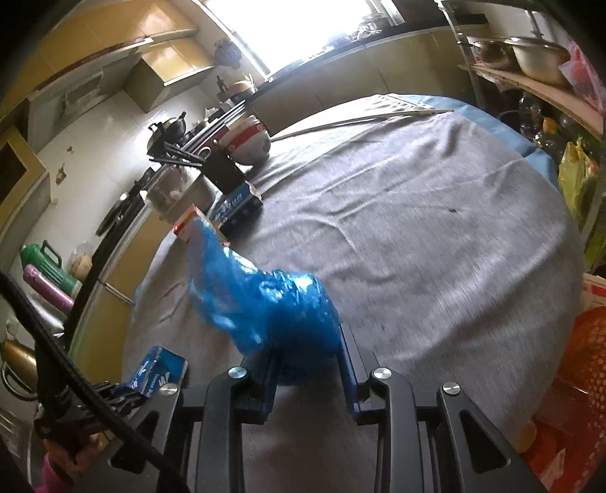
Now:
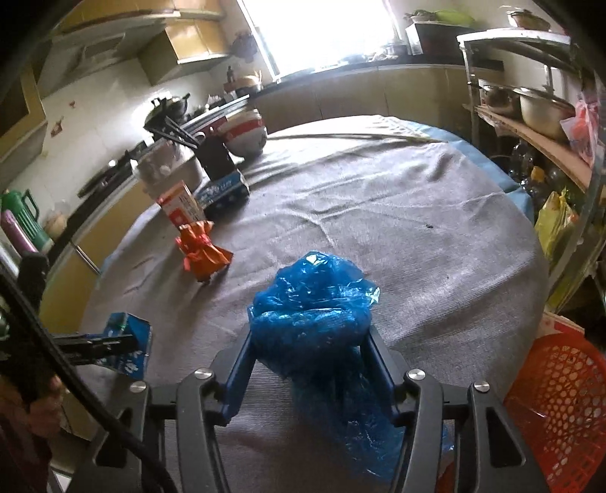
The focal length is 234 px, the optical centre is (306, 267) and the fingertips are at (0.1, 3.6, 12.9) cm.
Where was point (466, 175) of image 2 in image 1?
[480, 144]
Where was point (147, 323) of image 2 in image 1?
[180, 357]
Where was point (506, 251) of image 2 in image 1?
[537, 228]
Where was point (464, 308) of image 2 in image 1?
[499, 302]
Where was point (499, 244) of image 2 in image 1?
[528, 220]
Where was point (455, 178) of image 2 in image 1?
[469, 150]
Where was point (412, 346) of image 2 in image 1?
[447, 352]
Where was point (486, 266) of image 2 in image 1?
[517, 249]
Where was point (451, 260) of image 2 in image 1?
[479, 247]
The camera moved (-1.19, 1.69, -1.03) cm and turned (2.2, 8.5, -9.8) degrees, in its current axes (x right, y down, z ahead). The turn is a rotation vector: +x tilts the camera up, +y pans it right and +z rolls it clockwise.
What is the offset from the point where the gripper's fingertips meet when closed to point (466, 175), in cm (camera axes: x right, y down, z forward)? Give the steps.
In image 1: (480, 144)
Lens distortion: too large to triangulate
Depth by eye ≈ 21.8 cm
Right of the camera ≈ 19.4 cm
Down from the camera ≈ -11.2 cm
Offset = (right, down, depth) - fingertips = (19.4, -11.2, 21.8) - (0.1, 3.6, 12.9) = (19.3, -14.8, 8.9) cm
Between the fingers? no
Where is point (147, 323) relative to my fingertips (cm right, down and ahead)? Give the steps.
In image 1: (180, 357)
Lens distortion: too large to triangulate
Depth by eye ≈ 22.0 cm
Right of the camera ≈ -18.6 cm
Down from the camera ≈ 6.5 cm
Offset = (right, down, depth) - fingertips = (-18.6, 6.5, 22.0) - (0.1, 3.6, 12.9) = (-18.7, 2.9, 9.1) cm
Between the fingers? no
